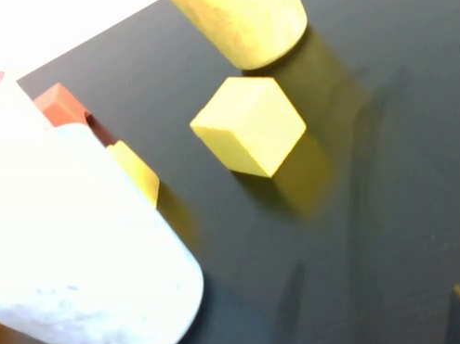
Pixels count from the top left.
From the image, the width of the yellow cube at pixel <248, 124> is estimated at 4.2 centimetres.
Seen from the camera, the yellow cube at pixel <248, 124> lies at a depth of 22.9 centimetres.
